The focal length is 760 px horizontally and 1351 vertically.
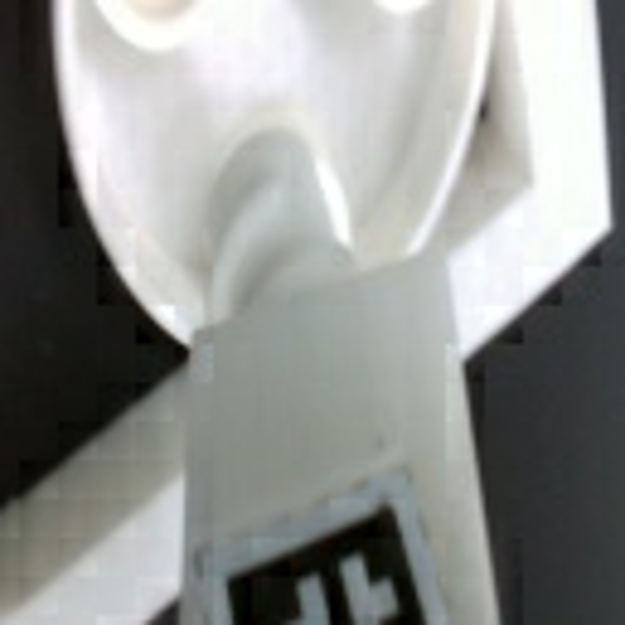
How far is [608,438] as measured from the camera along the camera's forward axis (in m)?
0.277

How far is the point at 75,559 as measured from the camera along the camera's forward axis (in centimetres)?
20.1

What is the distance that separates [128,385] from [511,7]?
12.0 centimetres

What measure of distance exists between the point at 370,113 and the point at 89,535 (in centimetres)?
9.9

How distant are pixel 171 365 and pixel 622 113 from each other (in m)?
0.144

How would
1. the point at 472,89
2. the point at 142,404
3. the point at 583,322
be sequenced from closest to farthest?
the point at 472,89 < the point at 142,404 < the point at 583,322

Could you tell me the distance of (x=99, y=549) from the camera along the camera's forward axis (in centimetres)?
20.1

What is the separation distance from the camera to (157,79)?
19.2 cm

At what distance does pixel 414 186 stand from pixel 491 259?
0.94 inches

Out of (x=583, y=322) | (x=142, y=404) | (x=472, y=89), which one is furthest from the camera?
(x=583, y=322)

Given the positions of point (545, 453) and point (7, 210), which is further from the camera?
point (545, 453)

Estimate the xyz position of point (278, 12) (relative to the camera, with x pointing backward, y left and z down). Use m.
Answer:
(-0.198, 0.009, -0.043)

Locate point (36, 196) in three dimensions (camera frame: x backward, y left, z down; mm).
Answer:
(-200, 72, -17)

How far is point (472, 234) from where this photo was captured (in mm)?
203

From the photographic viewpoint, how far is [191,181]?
201 mm

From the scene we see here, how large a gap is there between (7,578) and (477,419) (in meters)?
0.150

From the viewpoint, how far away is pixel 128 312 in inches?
8.49

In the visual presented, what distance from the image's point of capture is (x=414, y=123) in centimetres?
20.4

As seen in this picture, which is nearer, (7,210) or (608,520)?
(7,210)

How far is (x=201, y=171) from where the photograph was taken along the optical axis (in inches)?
7.94

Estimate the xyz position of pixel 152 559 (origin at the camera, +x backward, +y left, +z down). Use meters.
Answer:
(-0.205, 0.043, 0.038)

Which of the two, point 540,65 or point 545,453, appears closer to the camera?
point 540,65

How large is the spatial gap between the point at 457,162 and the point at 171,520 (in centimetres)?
9.2
